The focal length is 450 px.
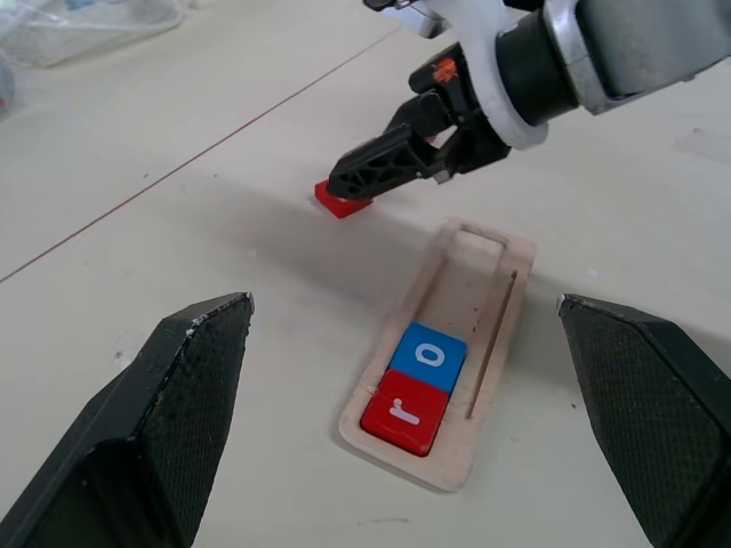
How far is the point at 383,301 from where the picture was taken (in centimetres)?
23.7

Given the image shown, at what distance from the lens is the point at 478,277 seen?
25.6cm

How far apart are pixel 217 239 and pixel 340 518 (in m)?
0.164

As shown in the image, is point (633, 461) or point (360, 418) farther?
point (360, 418)

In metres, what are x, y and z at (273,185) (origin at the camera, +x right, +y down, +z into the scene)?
(-0.061, -0.061, 0.297)

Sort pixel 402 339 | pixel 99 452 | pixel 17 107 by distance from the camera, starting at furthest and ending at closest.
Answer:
pixel 17 107 → pixel 402 339 → pixel 99 452

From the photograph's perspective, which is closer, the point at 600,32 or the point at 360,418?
the point at 600,32

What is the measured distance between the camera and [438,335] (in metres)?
0.222

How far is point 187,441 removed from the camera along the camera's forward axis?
2.69 inches

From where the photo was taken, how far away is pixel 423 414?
19.3 centimetres

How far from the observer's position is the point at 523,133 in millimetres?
191

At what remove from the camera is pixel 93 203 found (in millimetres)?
269

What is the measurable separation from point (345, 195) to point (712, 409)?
21.9 cm

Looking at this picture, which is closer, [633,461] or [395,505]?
[633,461]

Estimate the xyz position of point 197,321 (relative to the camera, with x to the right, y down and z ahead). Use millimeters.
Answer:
(-28, 7, 75)

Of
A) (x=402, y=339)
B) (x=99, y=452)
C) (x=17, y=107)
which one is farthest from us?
(x=17, y=107)

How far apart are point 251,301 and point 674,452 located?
0.083 meters

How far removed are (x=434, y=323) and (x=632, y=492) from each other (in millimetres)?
157

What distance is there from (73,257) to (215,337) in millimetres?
207

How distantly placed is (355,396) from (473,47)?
0.514 feet

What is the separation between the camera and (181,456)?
6.6 centimetres

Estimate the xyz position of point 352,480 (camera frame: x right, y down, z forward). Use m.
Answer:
(-0.005, 0.080, 0.176)

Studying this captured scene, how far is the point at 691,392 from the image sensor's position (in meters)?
0.062
